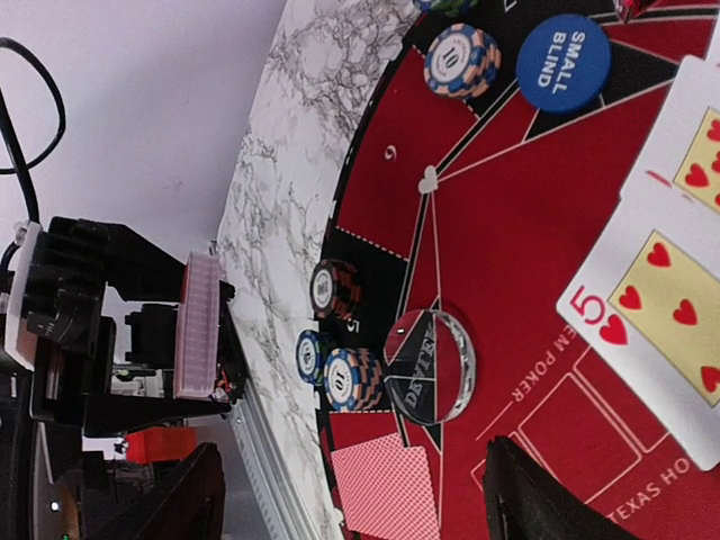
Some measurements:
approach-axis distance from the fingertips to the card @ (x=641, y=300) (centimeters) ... 3
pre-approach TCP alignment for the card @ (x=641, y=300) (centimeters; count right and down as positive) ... 10, -3
